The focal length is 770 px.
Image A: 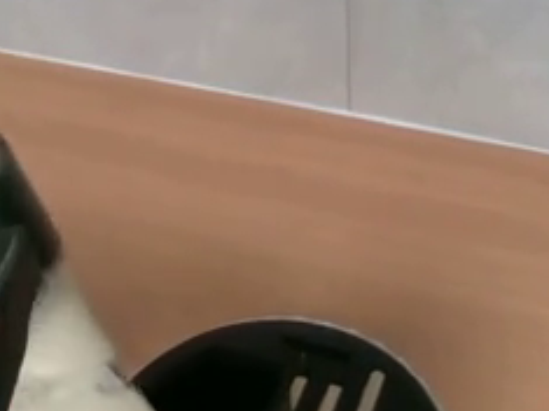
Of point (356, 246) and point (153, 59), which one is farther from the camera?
point (153, 59)
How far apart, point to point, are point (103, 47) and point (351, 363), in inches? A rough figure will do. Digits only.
26
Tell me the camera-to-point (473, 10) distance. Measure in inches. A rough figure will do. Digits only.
27
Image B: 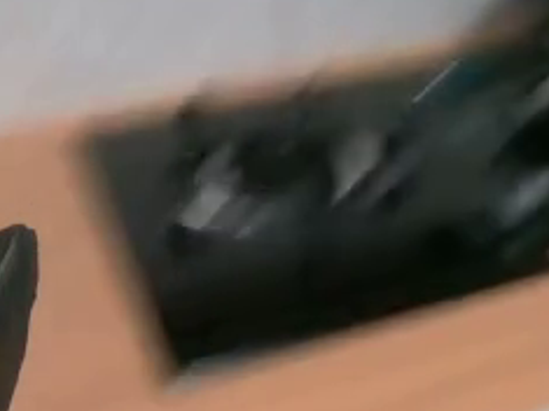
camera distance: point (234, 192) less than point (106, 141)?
Yes.
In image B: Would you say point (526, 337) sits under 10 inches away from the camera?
No.
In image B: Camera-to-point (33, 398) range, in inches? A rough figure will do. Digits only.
19
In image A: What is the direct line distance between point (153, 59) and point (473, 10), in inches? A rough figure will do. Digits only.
14
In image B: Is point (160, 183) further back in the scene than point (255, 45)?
No.
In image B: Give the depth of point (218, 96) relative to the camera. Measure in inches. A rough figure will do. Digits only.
37
